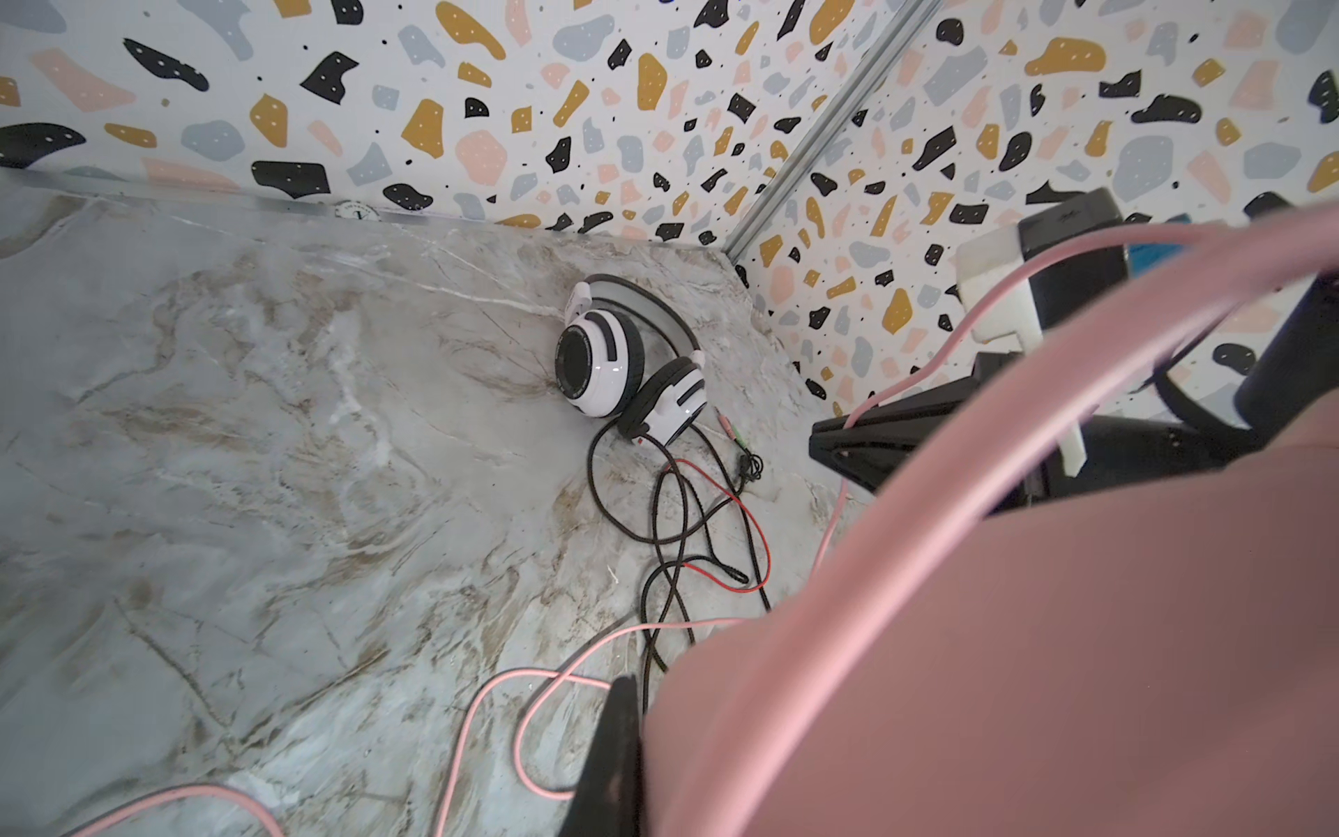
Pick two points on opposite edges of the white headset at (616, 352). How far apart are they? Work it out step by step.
Actual size ≈ 15.2 cm
Edges: (566, 323), (705, 403)
Size in pixels = √((705 − 566)² + (403 − 323)²) = 160 px
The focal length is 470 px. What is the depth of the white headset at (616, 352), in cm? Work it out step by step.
Distance = focal length × actual size / size in pixels = 470 × 15.2 / 160 = 44.6 cm
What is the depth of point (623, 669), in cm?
39.1
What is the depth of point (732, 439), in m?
0.609
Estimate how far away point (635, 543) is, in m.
0.455
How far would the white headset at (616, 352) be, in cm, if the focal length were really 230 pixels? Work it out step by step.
Distance = focal length × actual size / size in pixels = 230 × 15.2 / 160 = 21.9 cm
